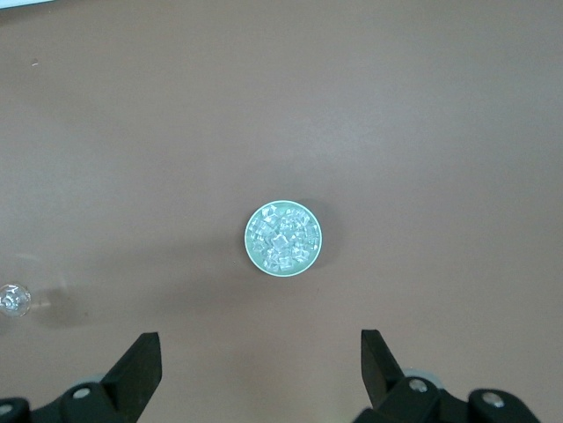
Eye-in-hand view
Q: What's the 3D distance the bowl at (251,251) to the ice at (281,238) (cm)? Roughly is fine. Number only.
A: 6
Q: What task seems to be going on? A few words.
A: Possibly reaching for a small container
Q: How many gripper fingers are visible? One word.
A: Two
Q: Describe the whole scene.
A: A small round pale green container filled with clear, cube-like pieces sits on a plain grey-beige surface. Two black gripper fingers reach in from the bottom of the view. A clear, shiny object is partly visible at the left edge, and a bit of something pale shows in the top left corner.
Q: Range to the point at (139,27) (cm)? Roughly is fine. Number only.
A: 61
